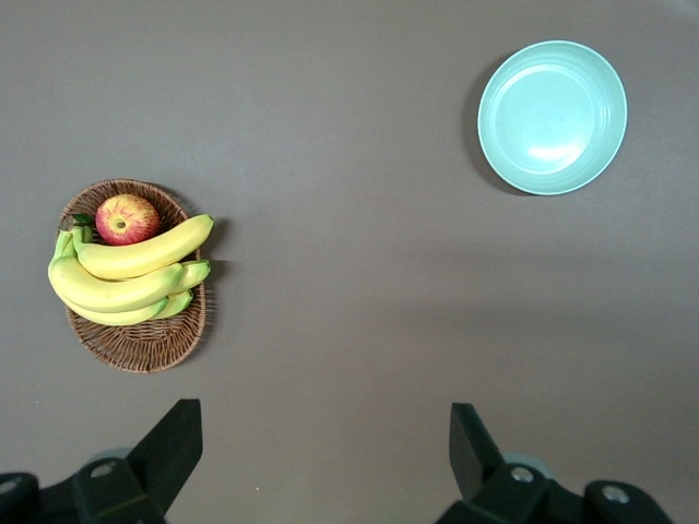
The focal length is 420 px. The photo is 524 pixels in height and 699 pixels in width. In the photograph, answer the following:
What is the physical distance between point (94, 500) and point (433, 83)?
0.594 m

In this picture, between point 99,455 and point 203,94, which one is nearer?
point 203,94

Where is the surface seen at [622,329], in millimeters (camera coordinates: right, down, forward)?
(402, 93, 627)

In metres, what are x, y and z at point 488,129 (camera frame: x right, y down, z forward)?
(0.186, -0.188, 0.577)

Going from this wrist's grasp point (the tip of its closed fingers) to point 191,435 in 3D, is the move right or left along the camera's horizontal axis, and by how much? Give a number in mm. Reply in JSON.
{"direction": "left", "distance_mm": 45}

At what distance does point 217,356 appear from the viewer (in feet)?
2.102

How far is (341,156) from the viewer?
59.3cm

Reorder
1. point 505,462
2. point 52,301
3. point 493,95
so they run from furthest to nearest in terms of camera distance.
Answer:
1. point 52,301
2. point 493,95
3. point 505,462

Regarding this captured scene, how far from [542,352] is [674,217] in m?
0.268

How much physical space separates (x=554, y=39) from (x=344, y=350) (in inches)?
20.61

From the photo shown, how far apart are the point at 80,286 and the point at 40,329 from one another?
19.1 centimetres

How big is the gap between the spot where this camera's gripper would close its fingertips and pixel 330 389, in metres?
0.499

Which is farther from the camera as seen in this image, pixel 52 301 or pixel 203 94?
pixel 52 301

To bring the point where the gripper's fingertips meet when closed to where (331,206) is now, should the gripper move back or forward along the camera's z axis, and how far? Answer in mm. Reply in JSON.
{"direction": "forward", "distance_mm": 440}

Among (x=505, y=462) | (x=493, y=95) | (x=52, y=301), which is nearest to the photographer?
(x=505, y=462)

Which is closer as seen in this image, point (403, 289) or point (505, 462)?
point (505, 462)

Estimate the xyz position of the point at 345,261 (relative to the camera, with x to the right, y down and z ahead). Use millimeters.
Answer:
(-11, -8, 616)

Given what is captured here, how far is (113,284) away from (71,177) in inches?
7.69

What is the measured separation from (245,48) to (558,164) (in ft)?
1.510

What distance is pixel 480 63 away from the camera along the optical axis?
0.573 m

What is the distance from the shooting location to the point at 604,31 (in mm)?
565

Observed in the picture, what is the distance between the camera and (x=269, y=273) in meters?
0.620

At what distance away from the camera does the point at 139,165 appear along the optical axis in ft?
1.961

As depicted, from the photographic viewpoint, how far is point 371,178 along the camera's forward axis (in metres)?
0.598

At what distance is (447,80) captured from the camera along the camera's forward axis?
0.576 metres

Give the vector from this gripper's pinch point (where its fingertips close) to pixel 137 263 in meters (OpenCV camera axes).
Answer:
(-0.261, -0.066, 0.365)

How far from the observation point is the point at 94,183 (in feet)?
1.875
